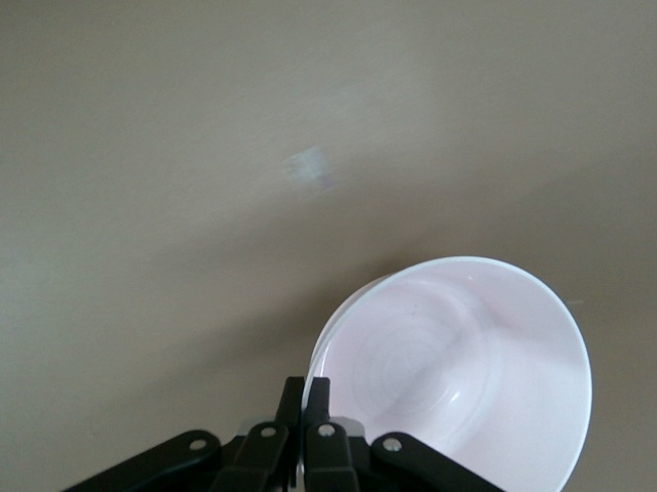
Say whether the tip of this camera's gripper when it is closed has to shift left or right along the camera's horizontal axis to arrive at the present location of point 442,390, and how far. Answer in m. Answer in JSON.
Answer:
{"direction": "right", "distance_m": 0.068}

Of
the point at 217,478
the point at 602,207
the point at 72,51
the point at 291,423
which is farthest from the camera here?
the point at 602,207

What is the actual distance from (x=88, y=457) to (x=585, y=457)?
374mm

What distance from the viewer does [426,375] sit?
20.7cm

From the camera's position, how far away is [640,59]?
0.809 feet

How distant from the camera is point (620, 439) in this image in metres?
0.296

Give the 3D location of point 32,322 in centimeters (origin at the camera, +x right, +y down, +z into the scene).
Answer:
(-20.8, 5.0, 27.4)

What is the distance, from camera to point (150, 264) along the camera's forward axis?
0.878 feet

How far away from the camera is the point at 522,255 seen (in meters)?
0.269

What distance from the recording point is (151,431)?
0.291 meters

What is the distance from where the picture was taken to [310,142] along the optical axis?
0.833 ft

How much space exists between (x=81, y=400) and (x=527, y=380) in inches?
11.59

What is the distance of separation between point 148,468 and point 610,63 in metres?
0.316

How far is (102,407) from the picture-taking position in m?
0.287

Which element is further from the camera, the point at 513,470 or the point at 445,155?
the point at 445,155

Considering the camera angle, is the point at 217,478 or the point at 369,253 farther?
the point at 369,253

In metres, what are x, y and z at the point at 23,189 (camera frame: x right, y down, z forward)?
(-0.201, -0.040, 0.257)

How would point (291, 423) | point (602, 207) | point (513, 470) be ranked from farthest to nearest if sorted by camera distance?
point (602, 207)
point (513, 470)
point (291, 423)

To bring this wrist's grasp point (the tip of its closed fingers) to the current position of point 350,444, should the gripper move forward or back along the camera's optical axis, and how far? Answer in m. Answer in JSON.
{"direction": "back", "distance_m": 0.046}

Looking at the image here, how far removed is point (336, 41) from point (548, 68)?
134mm

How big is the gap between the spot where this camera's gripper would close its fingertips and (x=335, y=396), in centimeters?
3.7

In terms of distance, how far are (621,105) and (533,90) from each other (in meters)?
0.058

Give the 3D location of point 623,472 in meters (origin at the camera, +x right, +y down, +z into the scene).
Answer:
(0.222, 0.169, 0.301)

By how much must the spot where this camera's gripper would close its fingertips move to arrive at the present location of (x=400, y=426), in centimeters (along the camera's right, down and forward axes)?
(4.6, 2.9, 4.0)

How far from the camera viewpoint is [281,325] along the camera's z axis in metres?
0.277

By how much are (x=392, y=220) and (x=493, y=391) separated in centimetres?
12.0

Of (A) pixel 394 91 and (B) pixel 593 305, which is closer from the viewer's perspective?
(A) pixel 394 91
